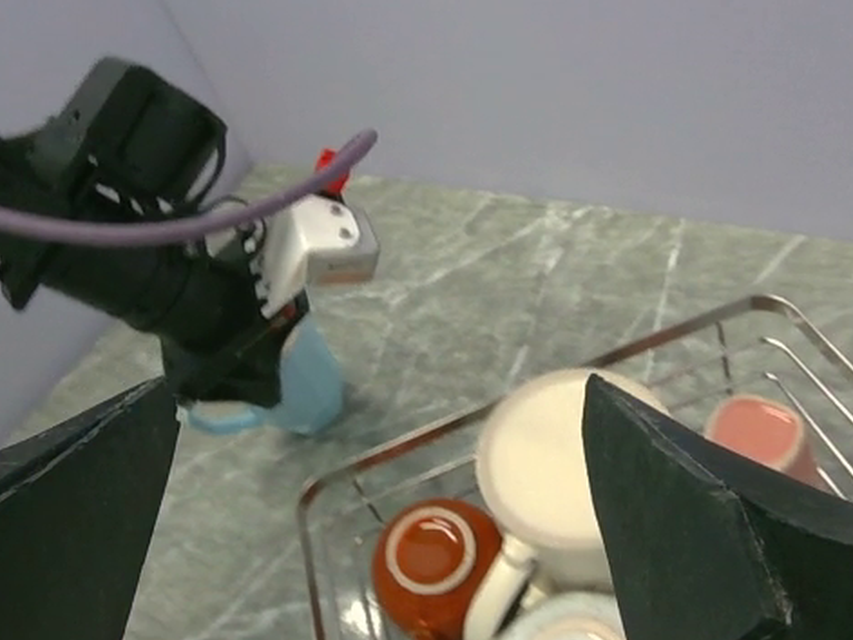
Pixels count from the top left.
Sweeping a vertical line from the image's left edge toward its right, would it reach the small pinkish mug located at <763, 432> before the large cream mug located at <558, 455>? No.
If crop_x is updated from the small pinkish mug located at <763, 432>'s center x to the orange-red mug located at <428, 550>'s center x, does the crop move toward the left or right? Left.
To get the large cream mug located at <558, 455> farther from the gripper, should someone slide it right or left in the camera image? Right.
